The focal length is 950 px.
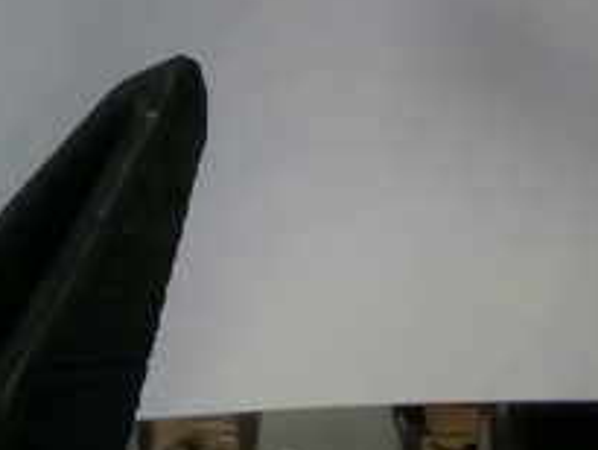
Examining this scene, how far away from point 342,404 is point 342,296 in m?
0.044

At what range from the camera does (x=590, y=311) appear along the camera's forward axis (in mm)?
281

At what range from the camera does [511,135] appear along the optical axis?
25.0cm

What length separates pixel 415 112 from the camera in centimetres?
25.0

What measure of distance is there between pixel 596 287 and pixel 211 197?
116 millimetres

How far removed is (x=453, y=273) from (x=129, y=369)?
0.186m

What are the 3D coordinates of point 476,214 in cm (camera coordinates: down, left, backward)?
(-0.3, -5.1, -26.6)

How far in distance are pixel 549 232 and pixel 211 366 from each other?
114mm

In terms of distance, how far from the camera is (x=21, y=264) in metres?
0.095

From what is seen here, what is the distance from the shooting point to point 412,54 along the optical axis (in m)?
0.241

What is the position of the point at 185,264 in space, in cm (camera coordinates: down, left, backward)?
(1.1, 3.1, -28.8)

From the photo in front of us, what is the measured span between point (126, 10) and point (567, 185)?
126 mm

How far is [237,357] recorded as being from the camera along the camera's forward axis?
305 mm

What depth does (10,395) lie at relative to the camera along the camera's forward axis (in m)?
0.081

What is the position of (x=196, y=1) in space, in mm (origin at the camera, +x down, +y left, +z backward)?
(-56, 25, -240)

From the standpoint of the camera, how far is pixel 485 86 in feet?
0.797

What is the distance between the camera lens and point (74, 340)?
0.091 m

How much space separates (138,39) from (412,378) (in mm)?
134
